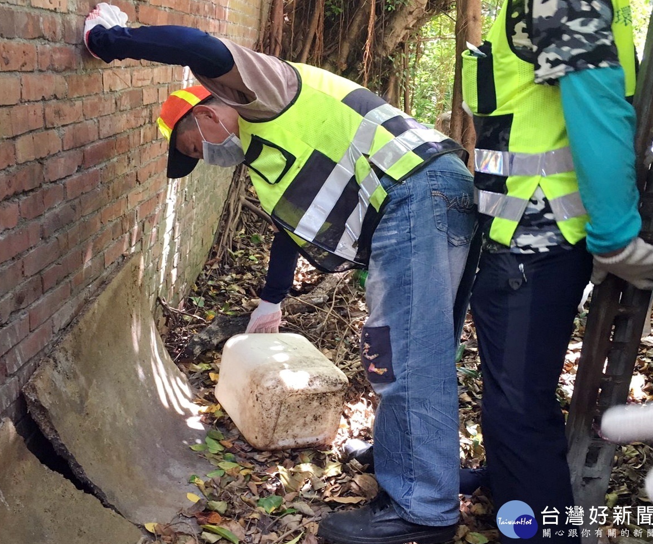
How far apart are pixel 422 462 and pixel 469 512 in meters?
0.62

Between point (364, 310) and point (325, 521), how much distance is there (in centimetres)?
227

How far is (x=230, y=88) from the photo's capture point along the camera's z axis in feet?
7.31

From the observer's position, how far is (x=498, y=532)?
2.48 metres

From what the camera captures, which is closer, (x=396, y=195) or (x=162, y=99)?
(x=396, y=195)

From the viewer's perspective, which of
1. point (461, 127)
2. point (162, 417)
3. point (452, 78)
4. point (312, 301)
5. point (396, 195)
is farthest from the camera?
point (452, 78)

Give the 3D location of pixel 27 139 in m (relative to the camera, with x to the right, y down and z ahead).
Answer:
(-0.92, -0.41, 1.97)

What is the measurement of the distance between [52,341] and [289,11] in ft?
18.0

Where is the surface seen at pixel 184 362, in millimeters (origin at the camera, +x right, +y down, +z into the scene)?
(-835, 529, 3739)

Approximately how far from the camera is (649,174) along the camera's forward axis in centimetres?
210

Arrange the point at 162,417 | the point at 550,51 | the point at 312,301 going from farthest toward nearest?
the point at 312,301, the point at 162,417, the point at 550,51

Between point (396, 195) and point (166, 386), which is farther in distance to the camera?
point (166, 386)

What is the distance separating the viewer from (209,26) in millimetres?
4283

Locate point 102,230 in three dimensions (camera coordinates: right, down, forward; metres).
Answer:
(-0.96, -0.18, 2.72)

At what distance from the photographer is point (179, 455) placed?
2.84 m

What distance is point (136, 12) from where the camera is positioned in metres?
2.80

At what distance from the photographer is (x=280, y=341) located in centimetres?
325

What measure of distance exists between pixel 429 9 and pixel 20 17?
582cm

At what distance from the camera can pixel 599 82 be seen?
68.5 inches

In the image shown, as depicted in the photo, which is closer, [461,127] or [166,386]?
[166,386]

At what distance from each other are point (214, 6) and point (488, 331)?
3281mm

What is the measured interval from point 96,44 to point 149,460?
1.64 metres

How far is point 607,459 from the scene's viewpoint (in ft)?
7.87
